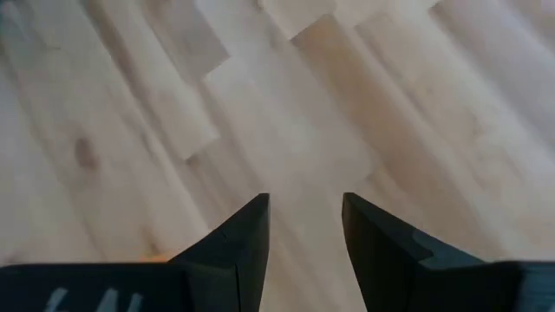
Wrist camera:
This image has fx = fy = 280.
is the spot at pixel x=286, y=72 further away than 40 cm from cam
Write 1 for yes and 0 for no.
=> 0
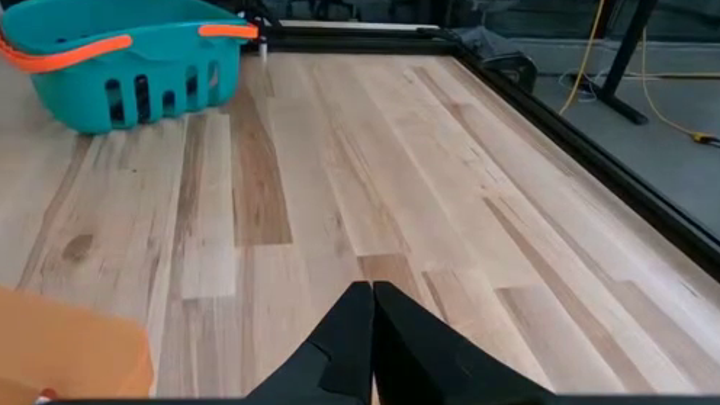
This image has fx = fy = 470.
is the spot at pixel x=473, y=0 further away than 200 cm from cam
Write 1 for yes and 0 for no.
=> 1
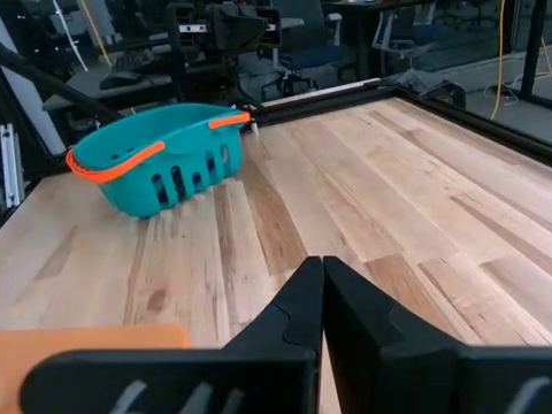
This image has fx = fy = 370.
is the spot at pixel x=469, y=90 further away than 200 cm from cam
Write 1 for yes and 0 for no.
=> 1
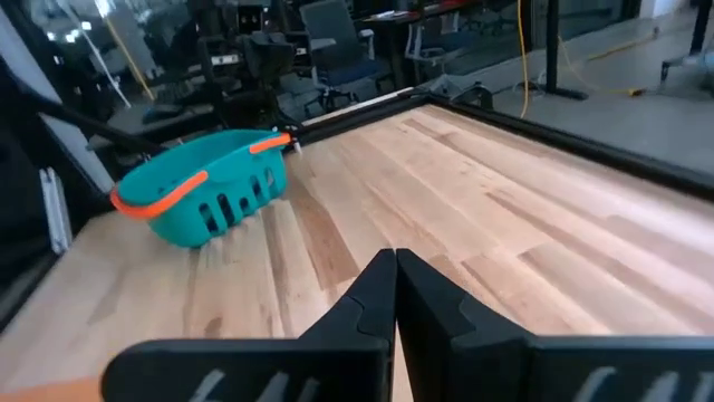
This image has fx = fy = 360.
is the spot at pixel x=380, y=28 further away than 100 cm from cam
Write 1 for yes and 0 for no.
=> 1
